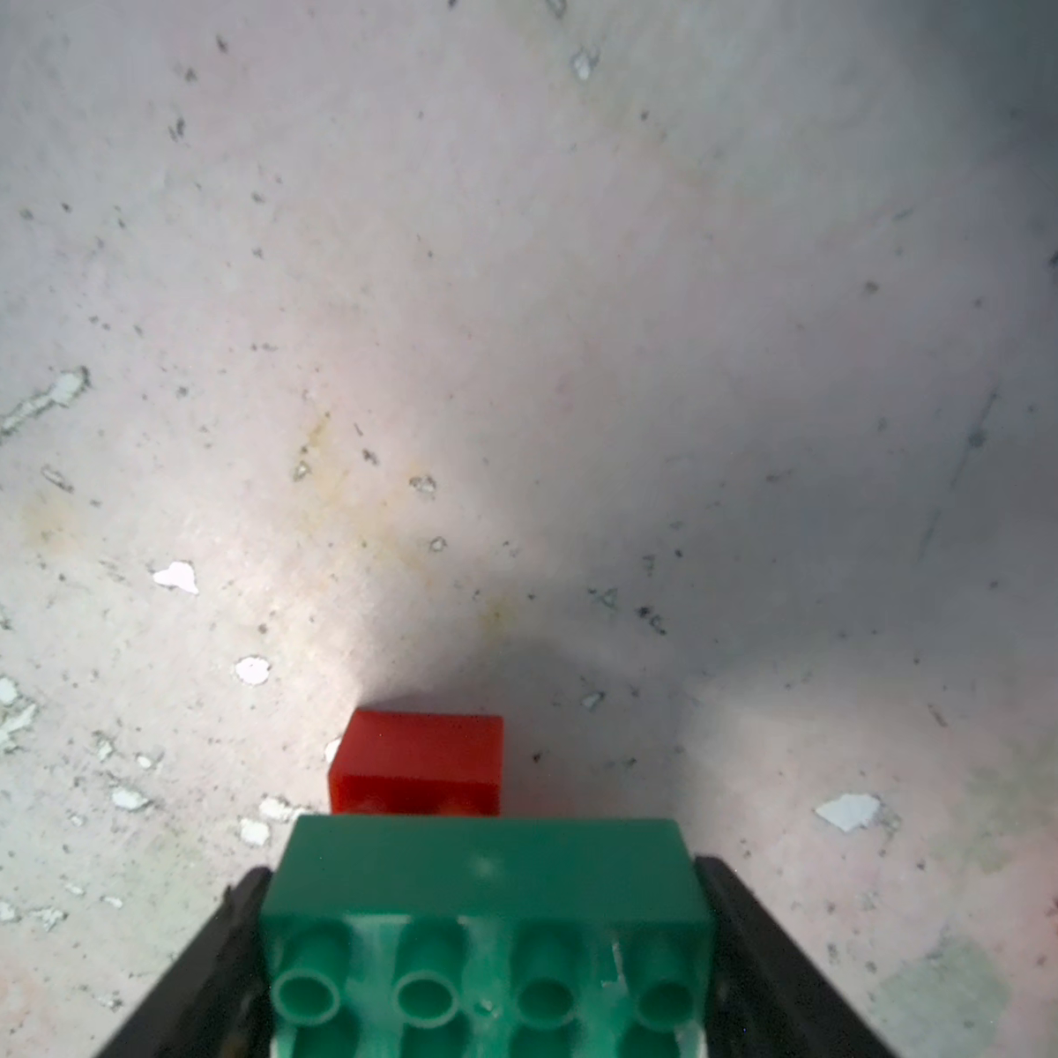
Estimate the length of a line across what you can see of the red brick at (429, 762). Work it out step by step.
Actual size ≈ 3.2 cm
Endpoints: (333, 761), (503, 764)
Size in pixels = √((503 − 333)² + (764 − 761)²) = 170 px
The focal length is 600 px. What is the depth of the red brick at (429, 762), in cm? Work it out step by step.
Distance = focal length × actual size ÷ size in pixels = 600 × 3.2 ÷ 170 = 11.3 cm
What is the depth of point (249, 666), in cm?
12.7
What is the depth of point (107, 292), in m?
0.106
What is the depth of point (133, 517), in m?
0.119
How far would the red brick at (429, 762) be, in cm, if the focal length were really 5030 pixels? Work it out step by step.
Distance = focal length × actual size ÷ size in pixels = 5030 × 3.2 ÷ 170 = 94.7 cm
